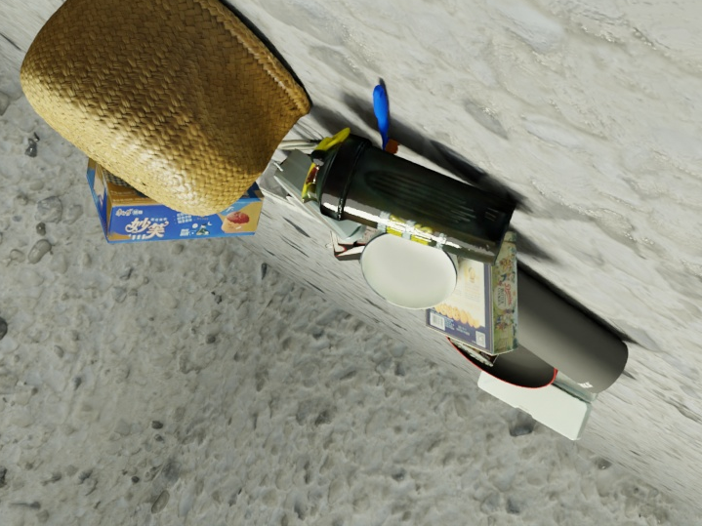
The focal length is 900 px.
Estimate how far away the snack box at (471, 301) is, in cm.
109.7
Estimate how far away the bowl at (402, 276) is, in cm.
108.4
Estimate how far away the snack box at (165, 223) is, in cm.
121.2
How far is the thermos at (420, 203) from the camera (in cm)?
95.5
